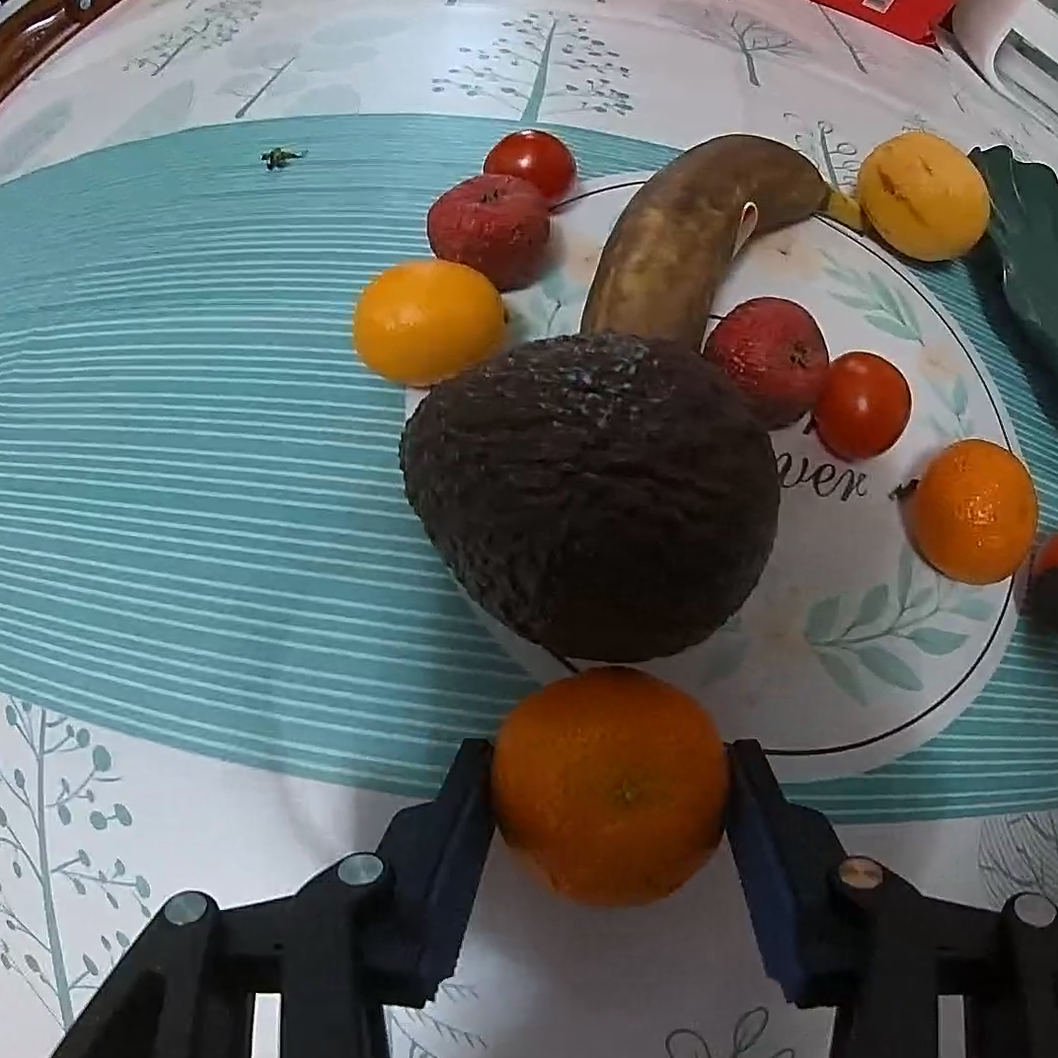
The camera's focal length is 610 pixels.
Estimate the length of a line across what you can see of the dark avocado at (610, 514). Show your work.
Real size: about 5.7 cm
Edges: (529, 343), (675, 652)
Size in pixels = sqrt((675 - 529)^2 + (652 - 343)^2) = 342 px
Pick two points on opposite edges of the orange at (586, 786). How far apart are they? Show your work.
Real size: about 4.2 cm
Edges: (492, 786), (727, 786)
Size in pixels = 727 - 492 = 235 px
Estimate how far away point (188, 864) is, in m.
0.11
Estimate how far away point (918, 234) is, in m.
0.17
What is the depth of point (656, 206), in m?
0.13
